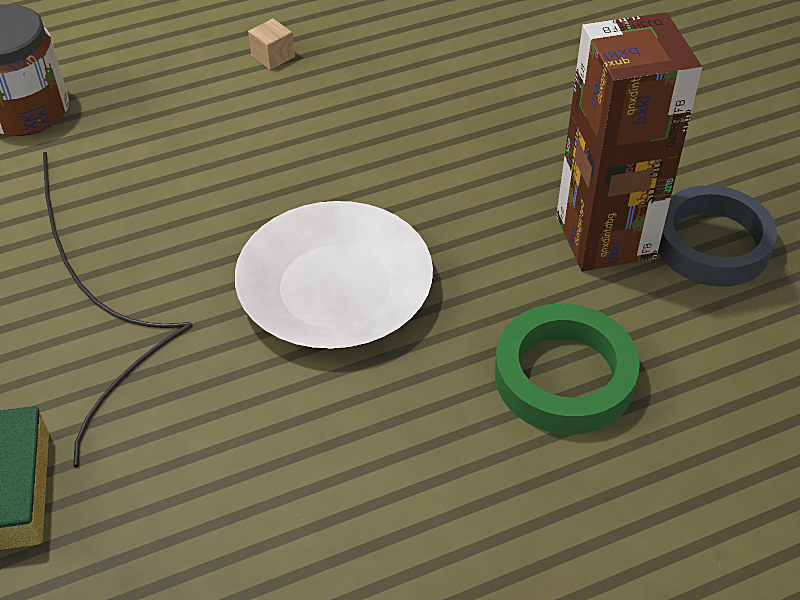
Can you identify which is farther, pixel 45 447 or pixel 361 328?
pixel 361 328

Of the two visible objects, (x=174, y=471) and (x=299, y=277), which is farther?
(x=299, y=277)

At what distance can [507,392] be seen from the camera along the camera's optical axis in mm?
858

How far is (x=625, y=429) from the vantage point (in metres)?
0.854

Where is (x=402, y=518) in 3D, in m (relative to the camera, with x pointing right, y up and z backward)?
(0.002, -0.157, -0.806)

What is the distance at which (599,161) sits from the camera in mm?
864

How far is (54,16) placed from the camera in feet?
3.963

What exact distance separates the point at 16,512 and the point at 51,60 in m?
0.468

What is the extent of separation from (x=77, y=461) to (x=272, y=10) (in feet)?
1.912

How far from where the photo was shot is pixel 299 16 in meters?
1.204

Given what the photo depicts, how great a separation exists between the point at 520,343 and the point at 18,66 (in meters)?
0.526

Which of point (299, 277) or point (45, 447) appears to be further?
point (299, 277)

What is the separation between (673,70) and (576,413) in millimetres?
260

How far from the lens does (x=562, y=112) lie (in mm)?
1097

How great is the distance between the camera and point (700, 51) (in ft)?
3.800

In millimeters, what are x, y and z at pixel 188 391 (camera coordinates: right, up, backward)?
(-166, -72, -881)

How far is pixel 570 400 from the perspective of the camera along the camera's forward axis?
843 millimetres
